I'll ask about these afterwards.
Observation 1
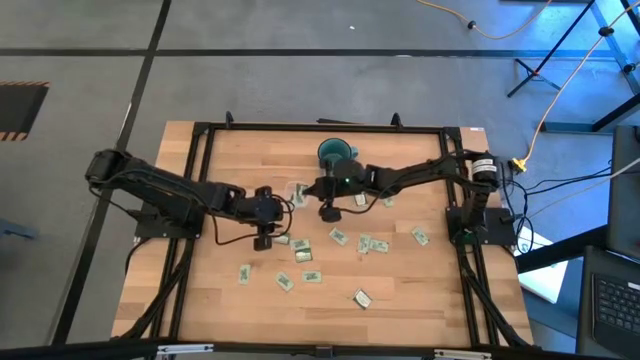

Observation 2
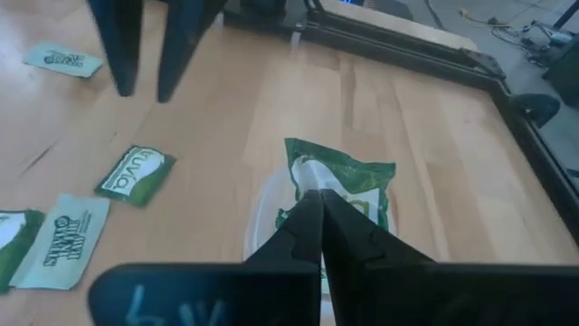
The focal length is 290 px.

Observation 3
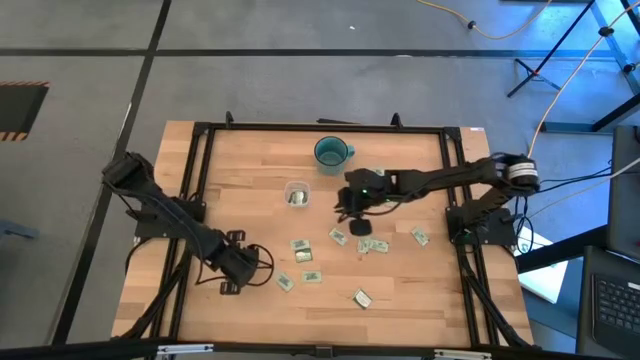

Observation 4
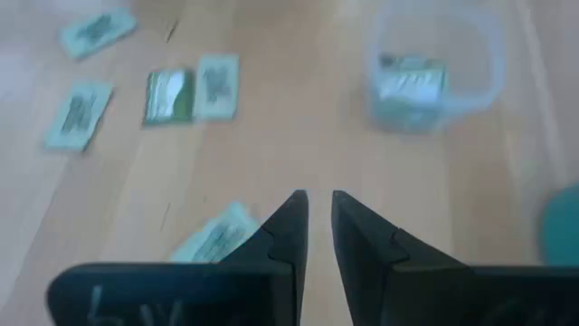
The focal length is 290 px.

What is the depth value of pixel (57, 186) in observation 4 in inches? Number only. 8.0
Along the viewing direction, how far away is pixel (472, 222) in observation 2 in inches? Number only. 10.9
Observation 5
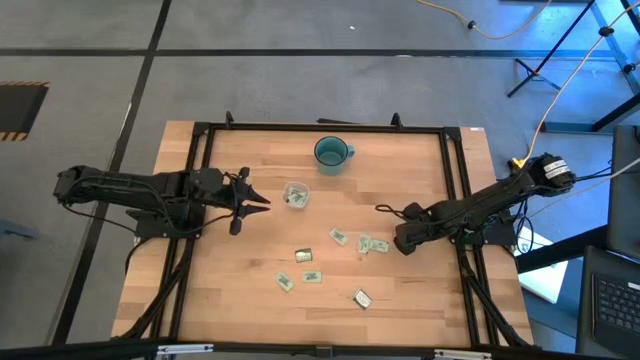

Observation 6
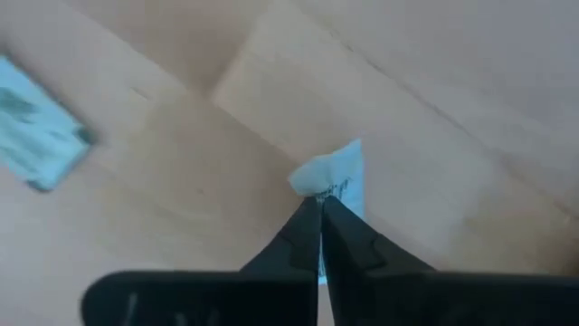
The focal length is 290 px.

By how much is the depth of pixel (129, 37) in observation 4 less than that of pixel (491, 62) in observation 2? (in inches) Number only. 8.7
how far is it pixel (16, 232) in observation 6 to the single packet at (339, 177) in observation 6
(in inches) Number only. 5.2
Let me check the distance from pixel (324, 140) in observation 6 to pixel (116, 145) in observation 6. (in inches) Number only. 3.1
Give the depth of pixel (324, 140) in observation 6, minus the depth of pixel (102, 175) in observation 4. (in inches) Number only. -3.9
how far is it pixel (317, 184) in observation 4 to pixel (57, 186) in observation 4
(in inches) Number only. 7.2
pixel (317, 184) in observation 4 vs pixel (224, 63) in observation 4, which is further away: pixel (224, 63) in observation 4
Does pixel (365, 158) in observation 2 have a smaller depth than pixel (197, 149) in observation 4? no
